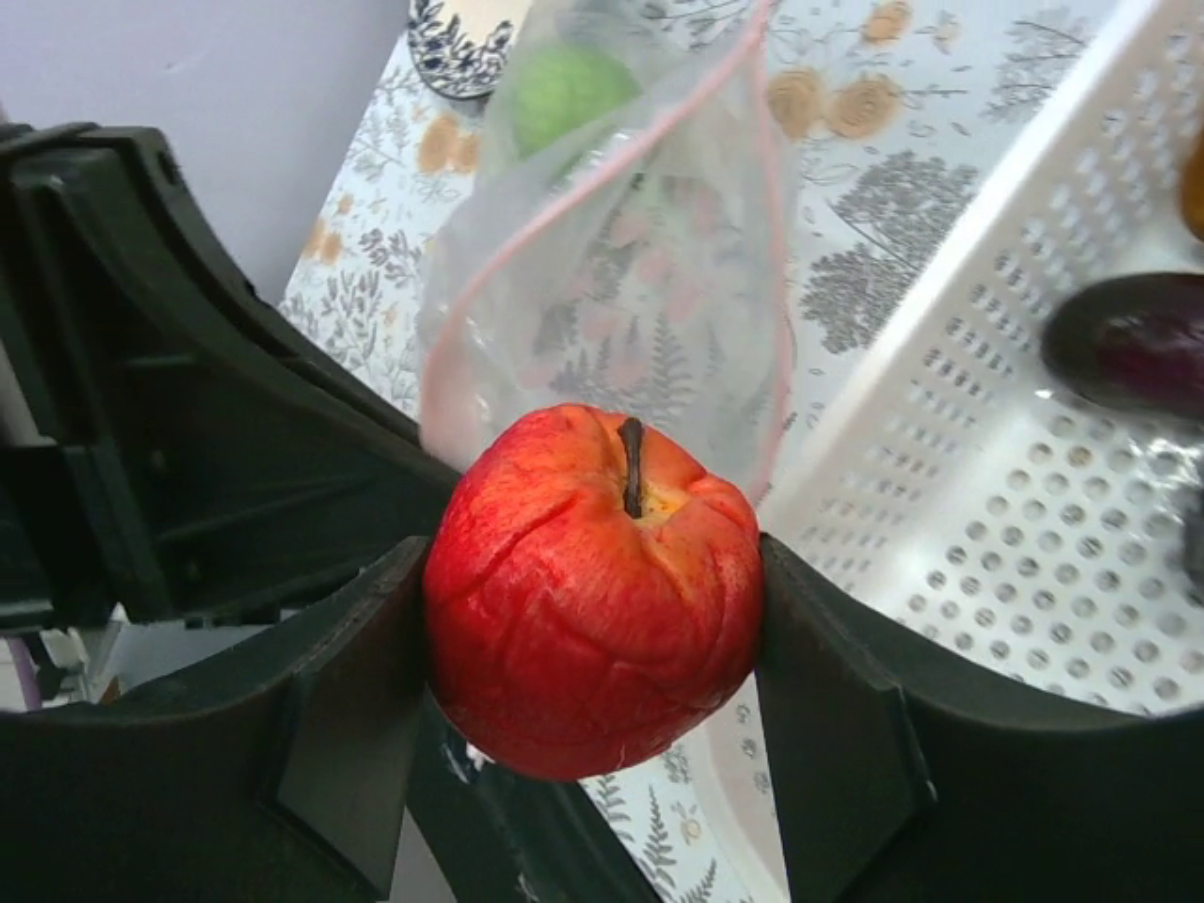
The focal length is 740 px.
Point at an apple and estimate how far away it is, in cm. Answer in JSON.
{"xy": [591, 582], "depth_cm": 10.9}
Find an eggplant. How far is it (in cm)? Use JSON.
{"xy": [1122, 343], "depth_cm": 21.9}
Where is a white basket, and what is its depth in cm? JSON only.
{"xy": [1001, 516], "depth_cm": 27.2}
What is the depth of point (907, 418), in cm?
24.5
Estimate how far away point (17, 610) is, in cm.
14.5
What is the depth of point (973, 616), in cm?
27.4
